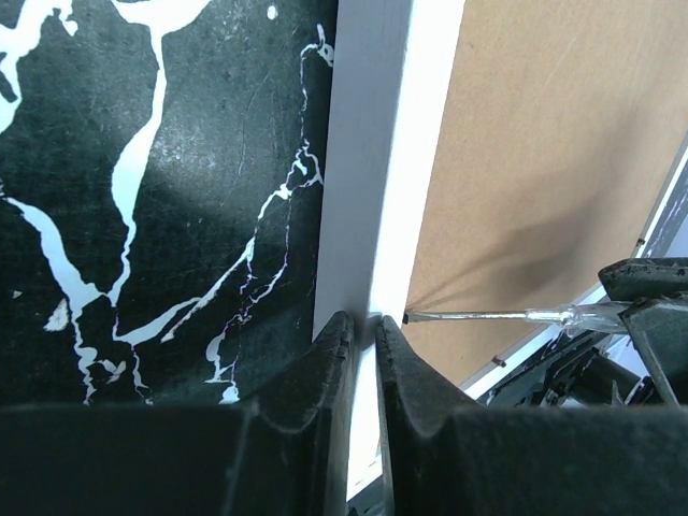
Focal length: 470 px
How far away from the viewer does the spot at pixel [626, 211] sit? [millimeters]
300
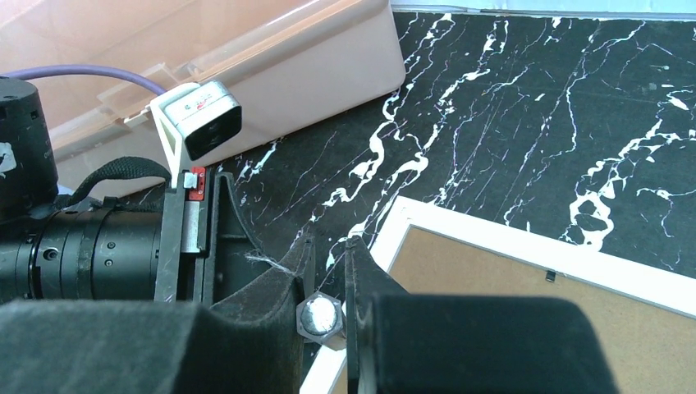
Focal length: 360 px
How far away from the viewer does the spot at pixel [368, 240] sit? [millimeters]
277
